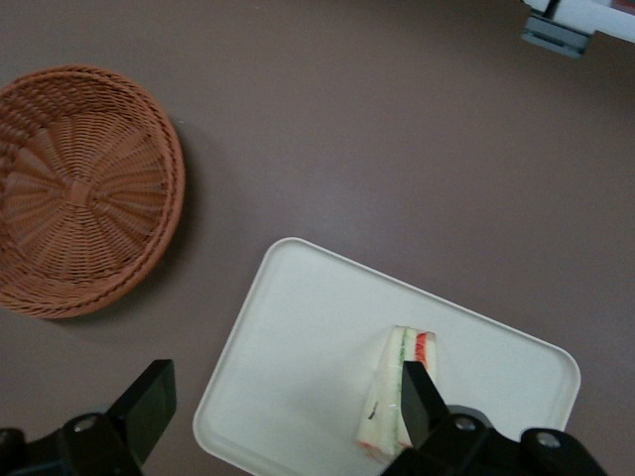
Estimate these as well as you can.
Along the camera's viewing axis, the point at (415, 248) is 457 millimeters out.
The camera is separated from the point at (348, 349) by 446 millimeters.
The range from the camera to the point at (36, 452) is 101 millimeters.
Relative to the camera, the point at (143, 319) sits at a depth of 465 millimeters.
